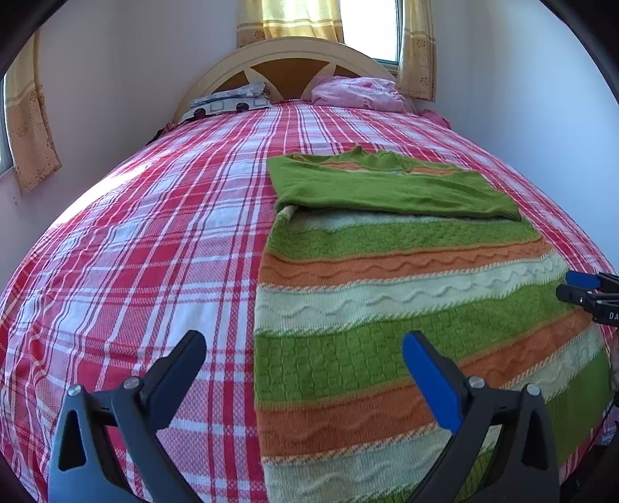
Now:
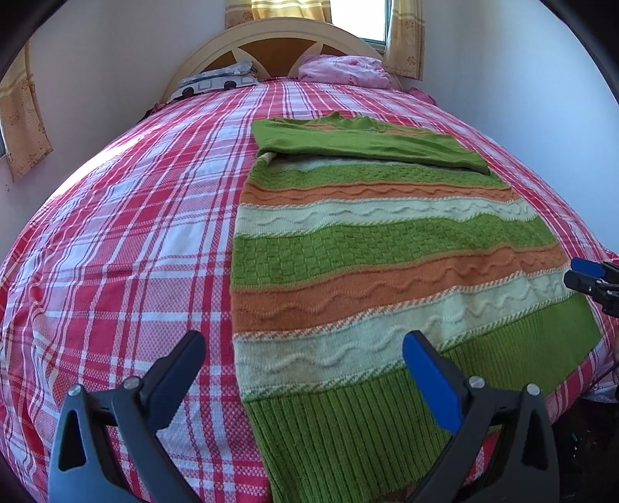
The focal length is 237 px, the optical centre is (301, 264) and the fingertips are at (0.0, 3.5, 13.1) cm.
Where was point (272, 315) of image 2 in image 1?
[304, 438]
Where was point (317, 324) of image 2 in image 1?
[352, 443]
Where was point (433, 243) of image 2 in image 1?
[477, 337]
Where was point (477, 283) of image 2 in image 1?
[515, 375]
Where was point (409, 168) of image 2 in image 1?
[445, 226]
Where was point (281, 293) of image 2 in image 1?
[314, 412]
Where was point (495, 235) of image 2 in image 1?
[535, 313]
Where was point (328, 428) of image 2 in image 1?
out of view
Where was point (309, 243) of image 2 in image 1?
[344, 346]
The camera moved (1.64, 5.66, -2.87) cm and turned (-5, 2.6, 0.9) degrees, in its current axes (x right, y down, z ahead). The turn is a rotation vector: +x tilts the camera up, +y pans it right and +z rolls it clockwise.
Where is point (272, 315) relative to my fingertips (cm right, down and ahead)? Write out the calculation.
Same point in image 1: (304, 438)
Lens distortion: too large to triangulate
Depth by eye ~ 14.5 cm
Right of the camera = (x - centre x) * depth / focal length = (272 - 301) * 14.5 / 237 = -1.8 cm
Down from the camera = (y - centre y) * depth / focal length = (315 - 264) * 14.5 / 237 = 3.1 cm
From the fingertips = (right, down, depth) - fingertips = (-1.8, 3.1, 14.5) - (0.0, 3.5, 13.1) = (-1.8, -0.4, 1.4) cm
Is that point where the fingertips would close? maybe
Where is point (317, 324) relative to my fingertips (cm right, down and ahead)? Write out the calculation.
Same point in image 1: (352, 443)
Lens distortion: too large to triangulate
Depth by eye ~ 14.2 cm
Right of the camera = (x - centre x) * depth / focal length = (317 - 301) * 14.2 / 237 = 1.0 cm
Down from the camera = (y - centre y) * depth / focal length = (324 - 264) * 14.2 / 237 = 3.6 cm
From the fingertips = (right, down, depth) - fingertips = (1.0, 3.6, 14.2) - (0.0, 3.5, 13.1) = (1.0, 0.1, 1.1) cm
Is that point where the fingertips would close? maybe
